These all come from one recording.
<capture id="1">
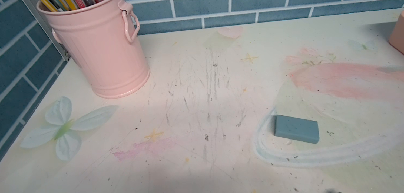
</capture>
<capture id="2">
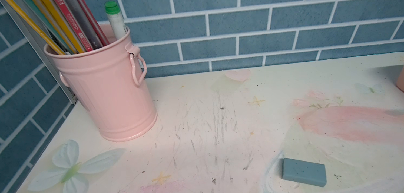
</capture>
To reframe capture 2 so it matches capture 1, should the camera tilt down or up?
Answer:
Down.
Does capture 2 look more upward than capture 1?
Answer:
Yes.
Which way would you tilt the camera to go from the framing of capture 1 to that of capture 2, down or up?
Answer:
Up.
